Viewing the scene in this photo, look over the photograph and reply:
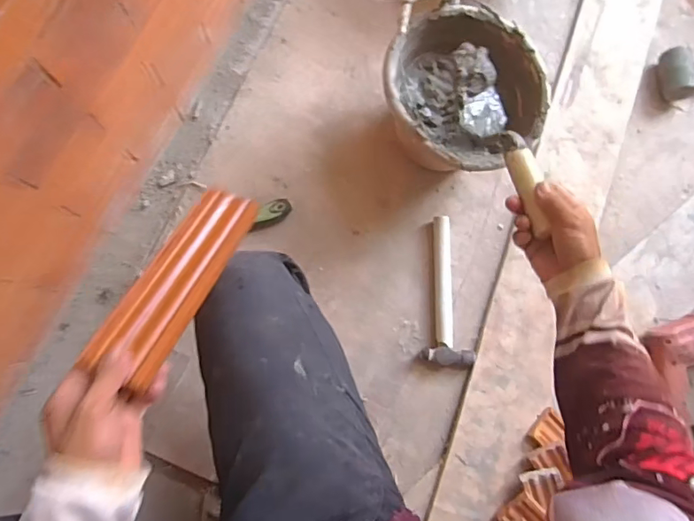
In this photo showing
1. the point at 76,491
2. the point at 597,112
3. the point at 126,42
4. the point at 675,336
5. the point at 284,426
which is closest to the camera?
the point at 76,491

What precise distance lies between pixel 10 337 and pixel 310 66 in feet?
2.133

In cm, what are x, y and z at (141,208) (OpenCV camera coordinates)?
(-35.1, -8.8, 85.8)

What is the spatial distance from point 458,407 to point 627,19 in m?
0.803

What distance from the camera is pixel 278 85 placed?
910mm

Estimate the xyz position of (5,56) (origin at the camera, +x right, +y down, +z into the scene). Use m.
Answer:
(-0.318, -0.190, 0.468)

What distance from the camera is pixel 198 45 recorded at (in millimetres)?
821

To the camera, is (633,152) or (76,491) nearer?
(76,491)

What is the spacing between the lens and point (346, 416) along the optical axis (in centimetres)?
56.2

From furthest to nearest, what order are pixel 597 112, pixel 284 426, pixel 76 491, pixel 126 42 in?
pixel 597 112, pixel 126 42, pixel 284 426, pixel 76 491

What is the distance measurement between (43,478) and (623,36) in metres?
1.124

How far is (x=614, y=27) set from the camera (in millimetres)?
965

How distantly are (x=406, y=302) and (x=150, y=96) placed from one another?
0.524 meters

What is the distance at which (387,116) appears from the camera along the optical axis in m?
0.897

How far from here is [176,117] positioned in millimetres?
878

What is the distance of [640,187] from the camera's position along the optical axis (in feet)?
3.048

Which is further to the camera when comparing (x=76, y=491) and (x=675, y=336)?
(x=675, y=336)

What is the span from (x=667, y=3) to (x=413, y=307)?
789 mm

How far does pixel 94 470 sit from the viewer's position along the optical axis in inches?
14.20

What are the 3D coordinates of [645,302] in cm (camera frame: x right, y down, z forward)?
(53.4, 7.5, 89.8)

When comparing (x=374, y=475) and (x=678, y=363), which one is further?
(x=678, y=363)

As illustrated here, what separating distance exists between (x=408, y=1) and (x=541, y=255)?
0.401 m

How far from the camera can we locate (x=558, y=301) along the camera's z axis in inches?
21.86
